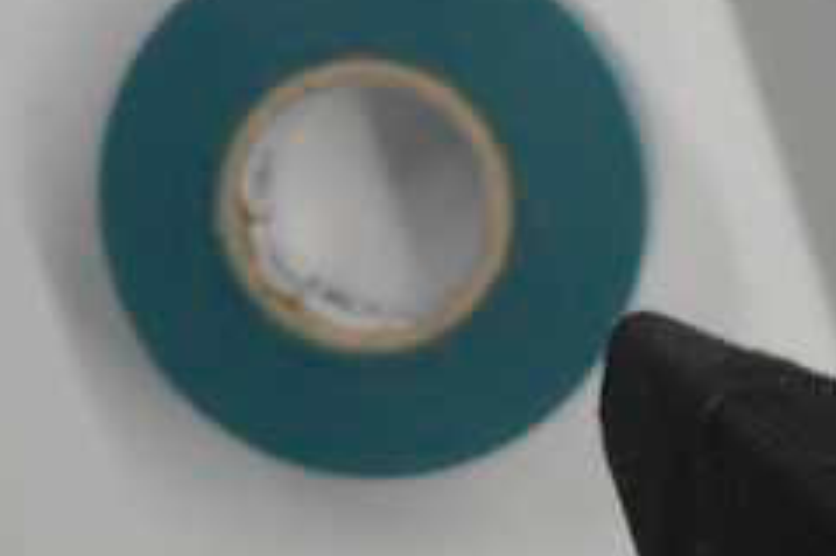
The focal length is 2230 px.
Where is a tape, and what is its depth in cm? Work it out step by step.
Pixel: (372, 414)
Edges: (99, 201), (648, 201)
Size in the image = 648 − 99 = 549 px
True size ≈ 7.0 cm
Depth = focal length × true size / size in the image = 2230 × 7.0 / 549 = 28.4 cm
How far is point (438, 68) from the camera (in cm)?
27.5
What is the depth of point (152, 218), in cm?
28.8
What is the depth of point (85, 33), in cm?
30.8
